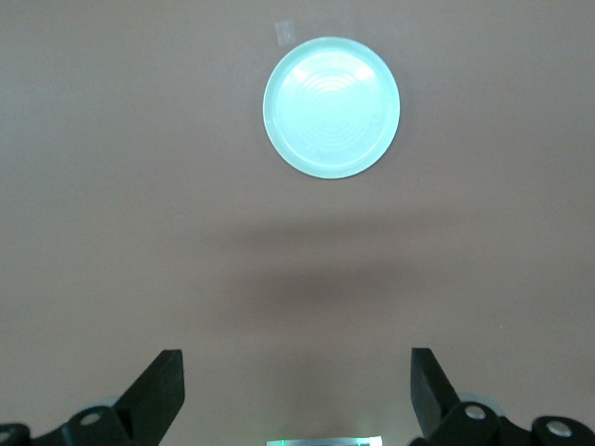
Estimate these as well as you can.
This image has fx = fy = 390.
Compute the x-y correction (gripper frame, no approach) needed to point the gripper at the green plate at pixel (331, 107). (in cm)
2.4 cm right and 17.3 cm up

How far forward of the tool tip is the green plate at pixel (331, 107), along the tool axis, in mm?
383 mm

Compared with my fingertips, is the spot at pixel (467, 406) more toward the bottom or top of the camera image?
bottom

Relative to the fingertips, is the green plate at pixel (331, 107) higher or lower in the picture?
higher

